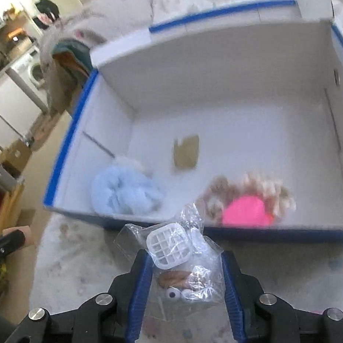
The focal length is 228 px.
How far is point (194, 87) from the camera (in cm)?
31.6
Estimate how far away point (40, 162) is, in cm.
165.3
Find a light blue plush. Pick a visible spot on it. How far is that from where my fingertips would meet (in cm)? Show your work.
Where the fingertips would meet: at (188, 262), depth ≈ 12.9 cm
Light blue plush: at (125, 191), depth ≈ 26.5 cm
Forward = object depth - fingertip depth = 26.5 - 12.9 = 13.6 cm
Right of the fingertips ≈ -7.3 cm
Down from the fingertips ≈ -4.7 cm
Straight-line distance = √(forward² + right² + down²) = √(13.6² + (-7.3)² + (-4.7)²) = 16.1 cm
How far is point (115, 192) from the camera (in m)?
0.270
